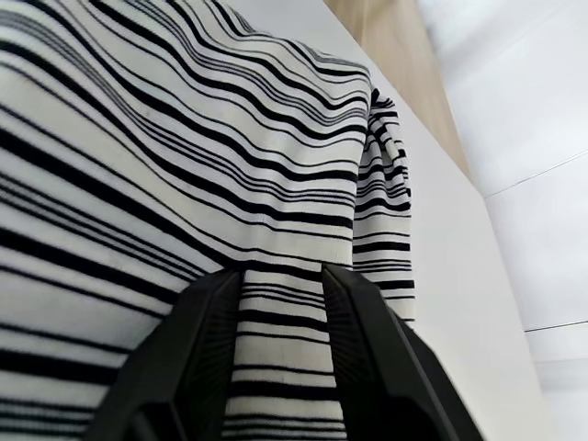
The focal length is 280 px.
> what is distance of the point at (x=94, y=62) to the camera
81 millimeters
> Given 60 millimeters, is the point at (x=278, y=170) nearer the camera than that?
No
> Is the point at (x=269, y=181) farther from the camera than the point at (x=102, y=325), or is it the other way around?
The point at (x=269, y=181)
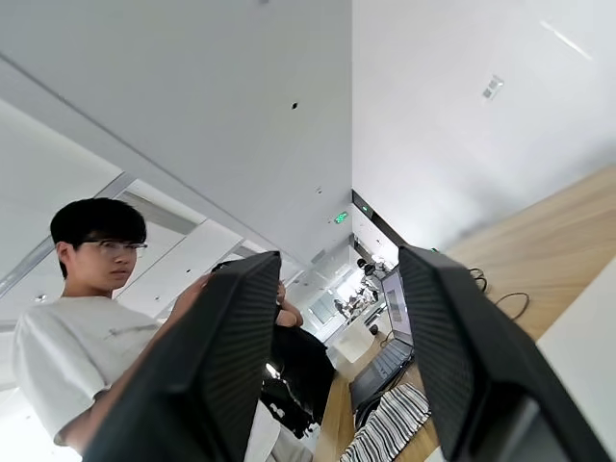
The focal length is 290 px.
> what is distance of the point at (x=158, y=179) to the camera
1478 millimeters
> Given 400 millimeters, is the point at (x=33, y=313) nearer the camera than that?
No
> Is the point at (x=72, y=356) farther from the camera than the point at (x=68, y=257), or is it the other way around?
The point at (x=68, y=257)
